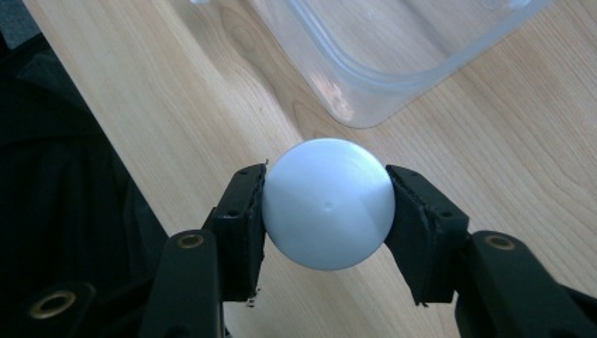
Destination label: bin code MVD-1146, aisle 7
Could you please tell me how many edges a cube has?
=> A cube has twelve edges.
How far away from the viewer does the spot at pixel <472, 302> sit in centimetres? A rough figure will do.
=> 7
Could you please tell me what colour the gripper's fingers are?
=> The gripper's fingers are black.
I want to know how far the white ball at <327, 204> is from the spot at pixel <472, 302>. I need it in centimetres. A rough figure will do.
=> 4
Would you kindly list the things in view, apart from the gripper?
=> Round pale object, clear plastic container, wood-grain tabletop, dark fabric
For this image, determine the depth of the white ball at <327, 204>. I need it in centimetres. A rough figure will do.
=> 8
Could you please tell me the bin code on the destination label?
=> The bin code is MVD-1146.
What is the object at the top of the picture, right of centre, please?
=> A clear plastic container
